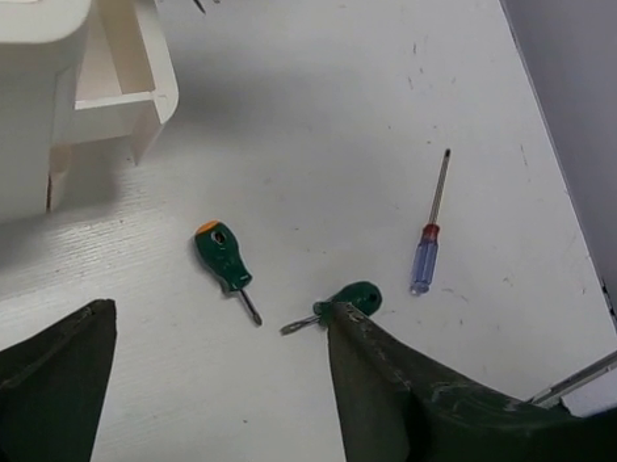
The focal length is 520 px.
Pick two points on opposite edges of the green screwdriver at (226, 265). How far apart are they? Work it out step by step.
True size ~ 9.9 cm
Opposite edges: (205, 223), (255, 322)
Size in pixels = sqrt((255 - 205)**2 + (322 - 223)**2) = 111 px
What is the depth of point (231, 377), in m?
0.44
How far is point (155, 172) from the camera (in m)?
0.44
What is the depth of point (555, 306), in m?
0.59
